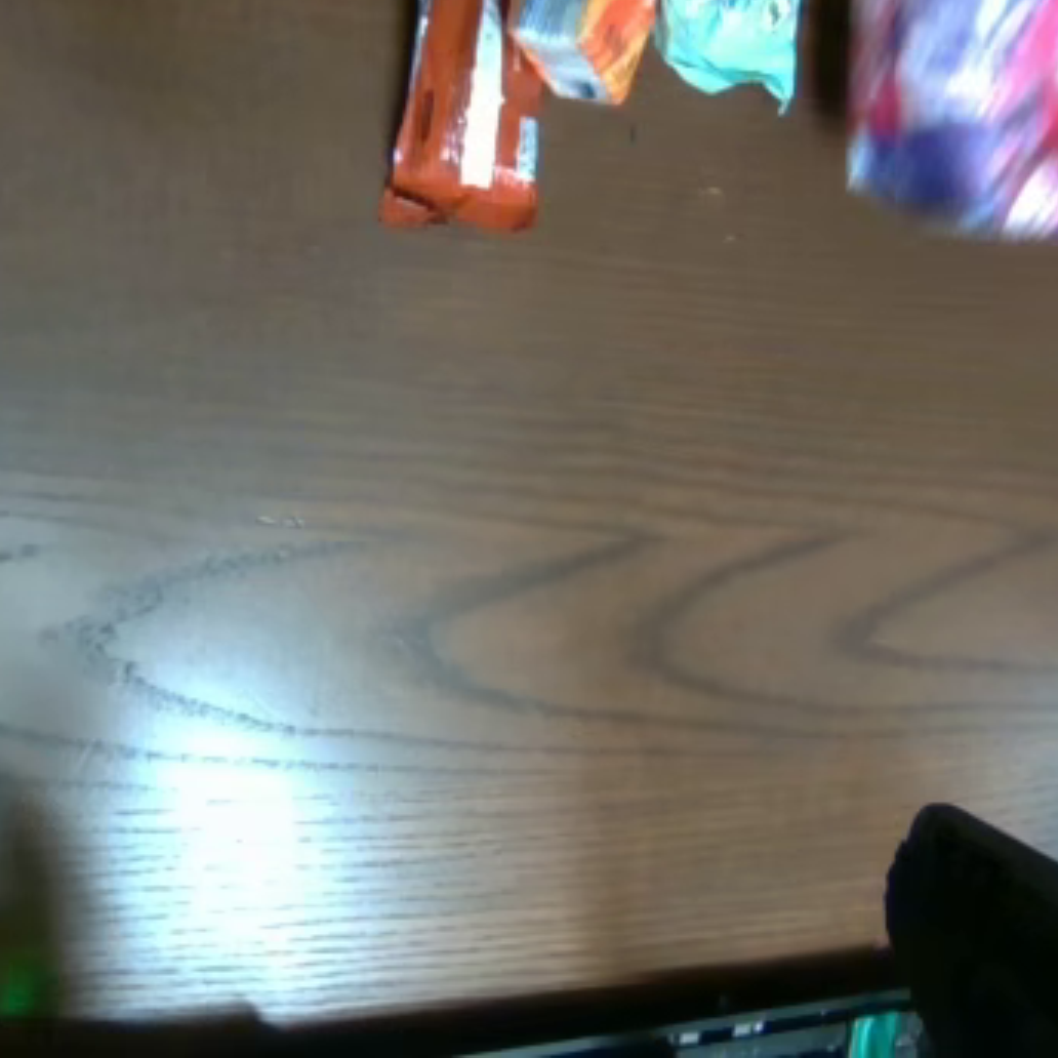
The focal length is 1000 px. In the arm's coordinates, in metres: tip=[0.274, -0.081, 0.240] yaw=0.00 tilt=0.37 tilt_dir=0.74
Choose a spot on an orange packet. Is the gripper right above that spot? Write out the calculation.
Orange packet: at (469, 136)
Spot straight below the gripper: (196, 451)
Error right in the image ~ 0.083 m
Error up in the image ~ 0.101 m
Image right, in the arm's axes = (cos(yaw), sin(yaw)) = (cos(0.00), sin(0.00)) = (1.000, 0.000)
Image up, in the arm's axes = (-sin(yaw), cos(yaw)) = (0.000, 1.000)
Move = error right * image right + error up * image up = 0.083 * (1.000, 0.000) + 0.101 * (0.000, 1.000) = (0.083, 0.101) m
New position = tip + move = (0.274, -0.081) + (0.083, 0.101) = (0.357, 0.020) m
Distance to move = sqrt(0.083**2 + 0.101**2) = 0.131 m
Lined up (within 0.02 m)? 0.131 >= 0.02, so no
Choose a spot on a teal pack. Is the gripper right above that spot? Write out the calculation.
Teal pack: at (727, 23)
Spot straight below the gripper: (196, 451)
Error right in the image ~ 0.158 m
Error up in the image ~ 0.135 m
Image right, in the arm's axes = (cos(yaw), sin(yaw)) = (cos(0.00), sin(0.00)) = (1.000, 0.000)
Image up, in the arm's axes = (-sin(yaw), cos(yaw)) = (0.000, 1.000)
Move = error right * image right + error up * image up = 0.158 * (1.000, 0.000) + 0.135 * (0.000, 1.000) = (0.158, 0.135) m
New position = tip + move = (0.274, -0.081) + (0.158, 0.135) = (0.432, 0.054) m
Distance to move = sqrt(0.158**2 + 0.135**2) = 0.208 m
Lined up (within 0.02 m)? 0.208 >= 0.02, so no
